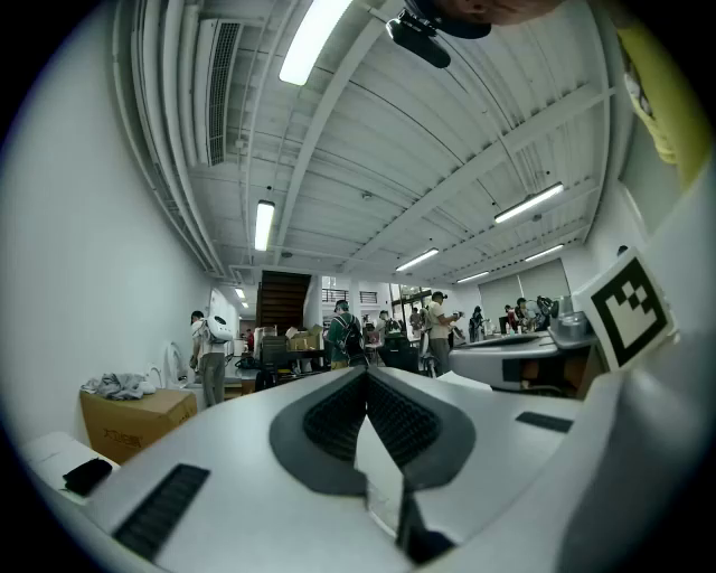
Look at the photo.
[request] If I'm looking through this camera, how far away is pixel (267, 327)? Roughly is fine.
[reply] 390cm.
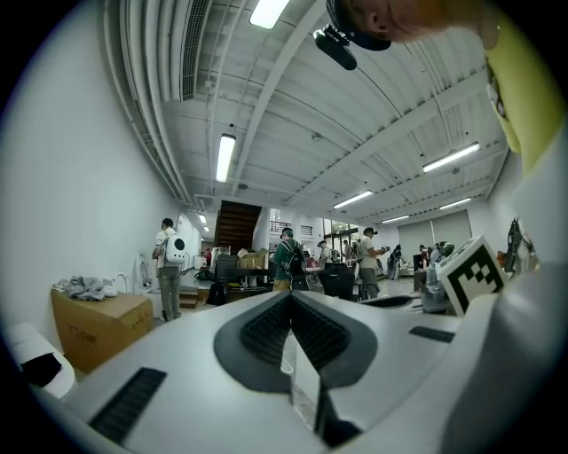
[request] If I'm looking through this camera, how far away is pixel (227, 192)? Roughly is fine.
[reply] 351cm.
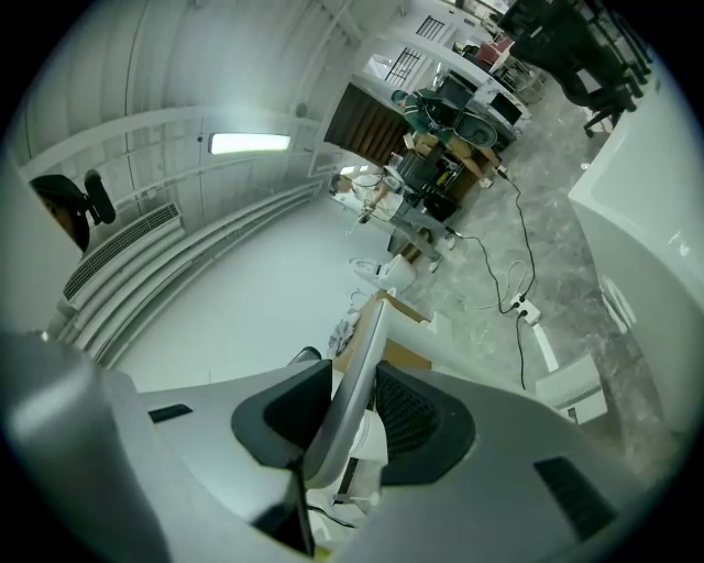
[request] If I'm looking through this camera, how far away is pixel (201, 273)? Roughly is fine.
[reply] 162cm.
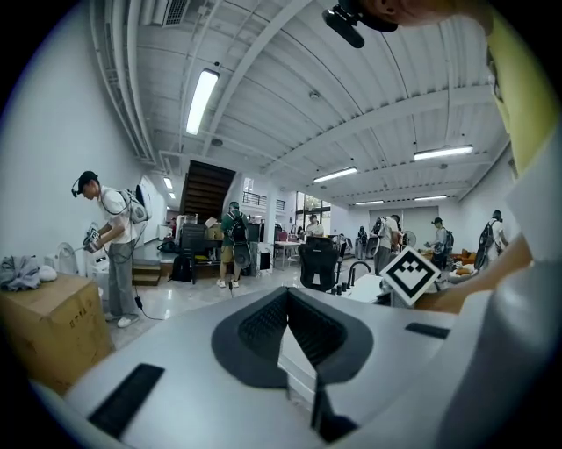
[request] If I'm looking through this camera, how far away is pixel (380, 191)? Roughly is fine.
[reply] 445cm.
